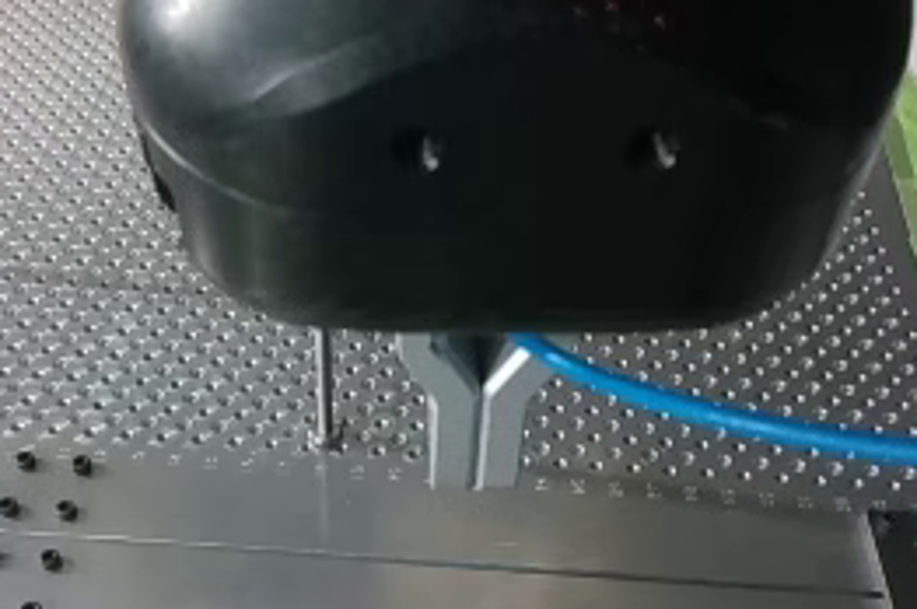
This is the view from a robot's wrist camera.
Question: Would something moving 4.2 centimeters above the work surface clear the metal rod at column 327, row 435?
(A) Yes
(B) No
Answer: (B) No

